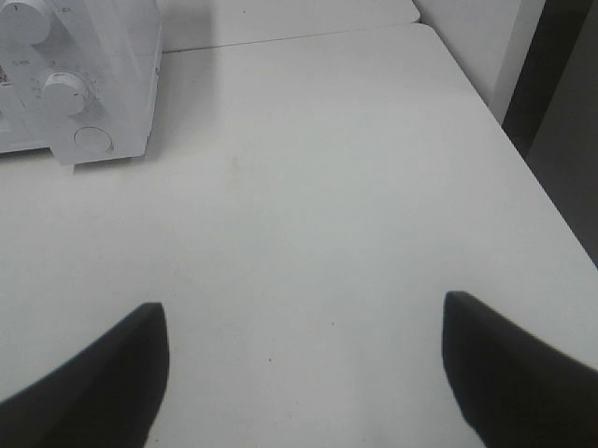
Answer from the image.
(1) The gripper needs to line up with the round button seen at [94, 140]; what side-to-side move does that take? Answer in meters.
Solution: Approximately 0.208 meters left.
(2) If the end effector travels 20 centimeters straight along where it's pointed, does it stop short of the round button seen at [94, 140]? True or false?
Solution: True.
